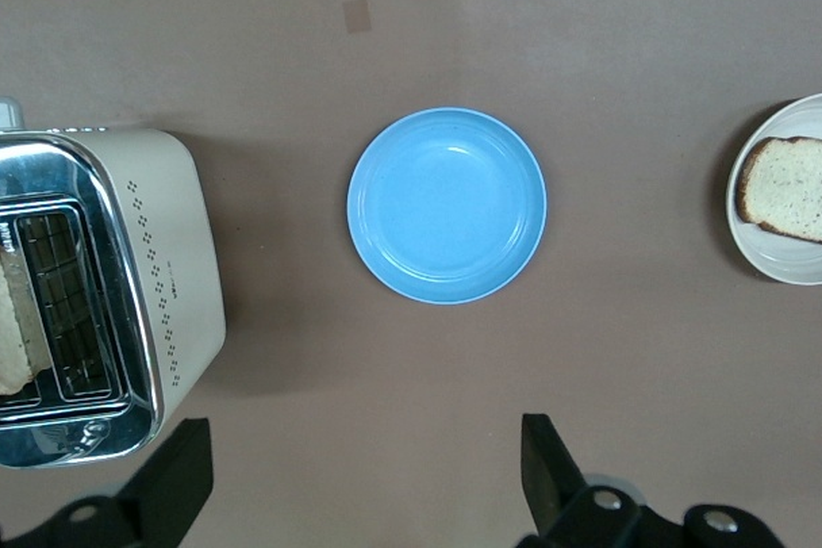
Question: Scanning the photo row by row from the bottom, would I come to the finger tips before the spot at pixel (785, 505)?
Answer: no

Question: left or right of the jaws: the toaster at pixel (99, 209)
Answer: left

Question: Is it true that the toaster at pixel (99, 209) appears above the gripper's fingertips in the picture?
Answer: yes

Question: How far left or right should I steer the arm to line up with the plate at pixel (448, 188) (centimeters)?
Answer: 5.5cm right

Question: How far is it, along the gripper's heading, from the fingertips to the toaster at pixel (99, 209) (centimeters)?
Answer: 19.7cm

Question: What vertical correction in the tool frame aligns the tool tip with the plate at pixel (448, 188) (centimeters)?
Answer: 7.0cm up

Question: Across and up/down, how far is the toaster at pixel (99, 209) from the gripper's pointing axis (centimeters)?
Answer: 19.8cm left, then 5.9cm up

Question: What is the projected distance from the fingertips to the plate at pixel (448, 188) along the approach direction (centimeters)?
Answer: 37.7cm

